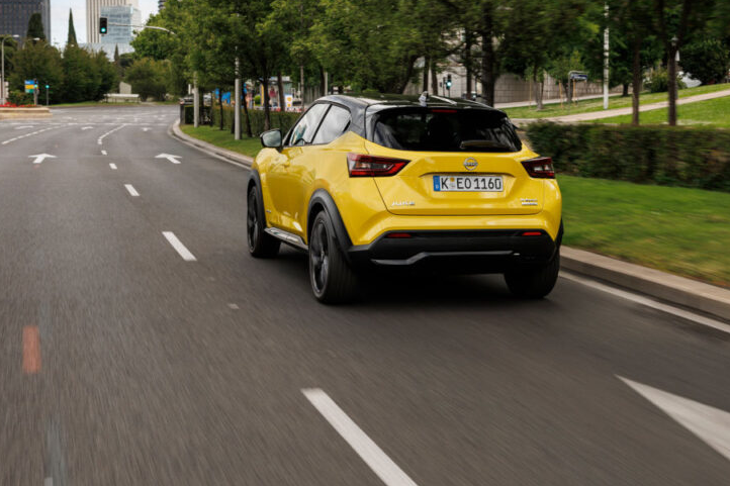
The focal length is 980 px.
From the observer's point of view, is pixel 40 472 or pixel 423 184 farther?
pixel 423 184

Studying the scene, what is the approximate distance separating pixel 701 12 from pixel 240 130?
76.1 ft

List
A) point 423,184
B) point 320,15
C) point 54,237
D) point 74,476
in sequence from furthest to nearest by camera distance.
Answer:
point 320,15, point 54,237, point 423,184, point 74,476

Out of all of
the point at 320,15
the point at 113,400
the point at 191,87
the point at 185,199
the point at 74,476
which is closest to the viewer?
the point at 74,476

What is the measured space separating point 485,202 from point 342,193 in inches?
41.1

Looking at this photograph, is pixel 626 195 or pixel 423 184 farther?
pixel 626 195

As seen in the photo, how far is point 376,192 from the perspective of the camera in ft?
22.7

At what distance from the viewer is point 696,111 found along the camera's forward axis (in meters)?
42.6

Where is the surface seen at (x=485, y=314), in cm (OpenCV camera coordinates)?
(88, 52, 713)

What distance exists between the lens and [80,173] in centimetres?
2261

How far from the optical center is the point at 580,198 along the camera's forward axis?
524 inches

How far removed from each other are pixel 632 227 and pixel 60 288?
19.2ft

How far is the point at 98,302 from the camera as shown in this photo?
7.53m

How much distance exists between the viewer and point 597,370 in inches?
218

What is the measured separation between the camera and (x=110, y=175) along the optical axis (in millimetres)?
22111

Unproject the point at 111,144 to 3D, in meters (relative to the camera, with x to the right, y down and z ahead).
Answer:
(-9.51, -3.70, 37.39)

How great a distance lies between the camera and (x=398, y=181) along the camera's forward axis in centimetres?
692

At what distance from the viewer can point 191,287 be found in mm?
8222

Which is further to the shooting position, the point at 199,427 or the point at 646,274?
the point at 646,274

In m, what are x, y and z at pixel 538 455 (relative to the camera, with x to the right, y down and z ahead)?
(0.73, 0.89, 4.10)

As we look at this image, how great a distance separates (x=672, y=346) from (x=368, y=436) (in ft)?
8.59

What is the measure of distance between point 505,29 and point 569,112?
4044 centimetres

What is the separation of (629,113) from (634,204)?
37559mm
